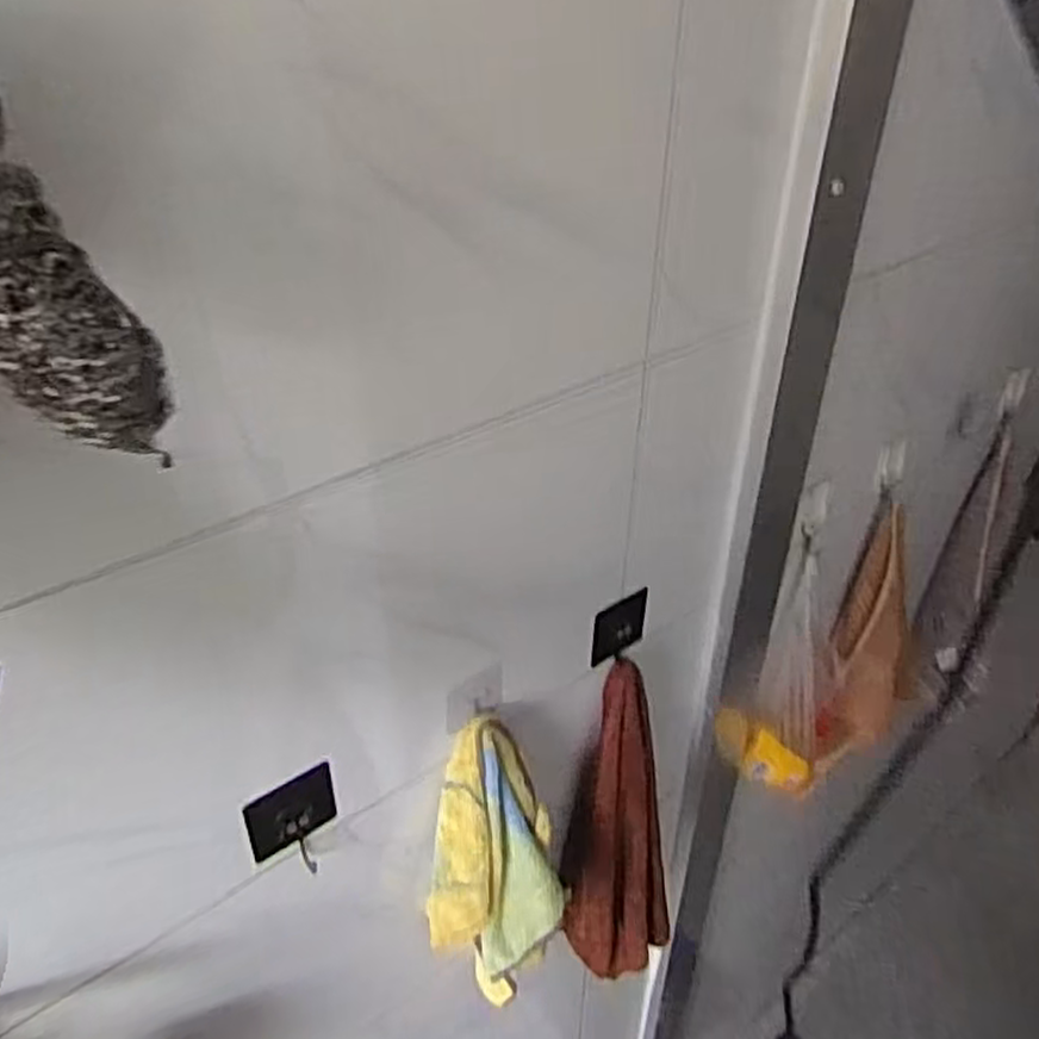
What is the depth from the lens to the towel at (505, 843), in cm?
80.1
